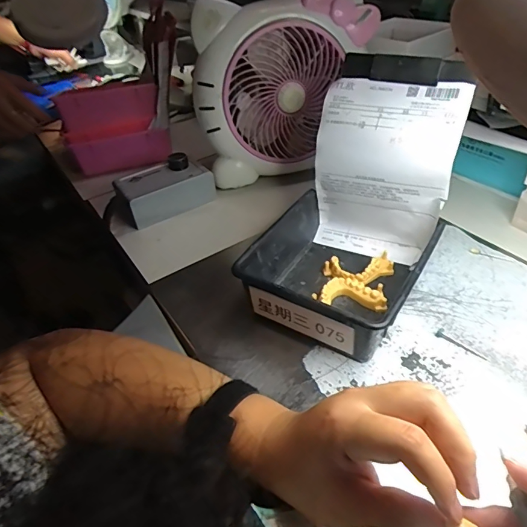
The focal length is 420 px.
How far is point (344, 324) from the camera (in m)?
0.41
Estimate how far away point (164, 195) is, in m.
0.59
